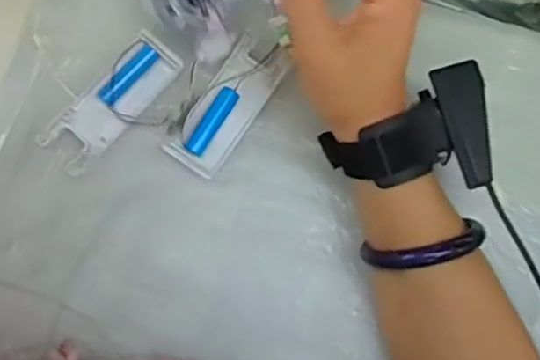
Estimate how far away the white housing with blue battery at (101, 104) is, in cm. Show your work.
Edges: (65, 168), (177, 56)
Actual size ≈ 10.8 cm
Size in the image = √((177 − 65)² + (168 − 56)²) = 158 px
Focal length ≈ 630 px
Depth = focal length × actual size / size in the image = 630 × 10.8 / 158 = 43.1 cm
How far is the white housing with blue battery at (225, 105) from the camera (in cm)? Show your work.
Edges: (280, 40), (183, 165)
Actual size ≈ 10.7 cm
Size in the image = √((280 − 183)² + (165 − 40)²) = 158 px
Depth = focal length × actual size / size in the image = 630 × 10.7 / 158 = 42.7 cm
